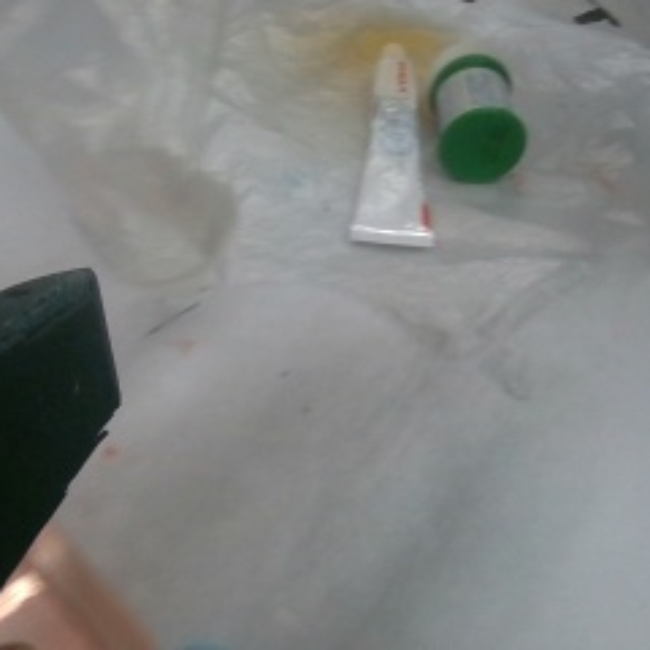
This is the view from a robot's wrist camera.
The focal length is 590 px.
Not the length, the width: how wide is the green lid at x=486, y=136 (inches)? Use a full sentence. The green lid at x=486, y=136 has a width of 1.5in.
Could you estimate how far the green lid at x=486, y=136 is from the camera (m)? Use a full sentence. Looking through the camera, the green lid at x=486, y=136 is about 0.255m away.
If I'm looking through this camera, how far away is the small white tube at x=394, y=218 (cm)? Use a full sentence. The distance from the camera to the small white tube at x=394, y=218 is 24.8cm.
